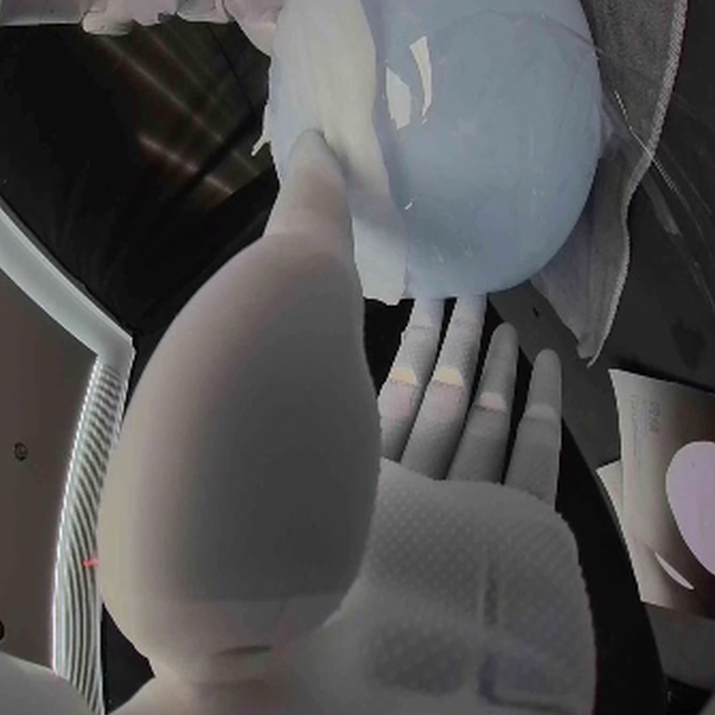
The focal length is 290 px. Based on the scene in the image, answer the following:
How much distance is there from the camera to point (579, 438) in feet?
0.881

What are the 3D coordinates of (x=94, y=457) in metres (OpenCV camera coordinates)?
(-1.282, 0.447, 1.059)

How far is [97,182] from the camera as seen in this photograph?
820 mm

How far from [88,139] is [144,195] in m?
0.315

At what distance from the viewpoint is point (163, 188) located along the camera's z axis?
36.95 inches

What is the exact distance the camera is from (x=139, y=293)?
1284 millimetres

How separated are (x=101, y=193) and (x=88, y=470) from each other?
1055mm

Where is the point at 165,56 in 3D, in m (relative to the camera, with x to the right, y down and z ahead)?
(-0.602, -0.752, 0.583)

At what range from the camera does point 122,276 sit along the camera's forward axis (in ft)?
3.869

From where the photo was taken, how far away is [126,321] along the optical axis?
1409 mm

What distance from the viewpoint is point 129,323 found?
1427mm

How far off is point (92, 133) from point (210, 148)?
0.516 meters

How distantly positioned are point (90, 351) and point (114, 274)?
1.203 ft

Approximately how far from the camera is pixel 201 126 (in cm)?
80.1

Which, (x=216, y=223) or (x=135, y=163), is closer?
(x=135, y=163)

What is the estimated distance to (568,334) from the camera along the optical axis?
22.9 cm

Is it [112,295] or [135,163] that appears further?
[112,295]

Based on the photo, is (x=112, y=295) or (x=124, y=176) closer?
(x=124, y=176)

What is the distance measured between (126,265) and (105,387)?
55.2 centimetres

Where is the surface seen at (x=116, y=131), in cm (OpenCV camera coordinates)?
(-90.3, -66.0, 71.0)

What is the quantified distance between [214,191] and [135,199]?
371mm
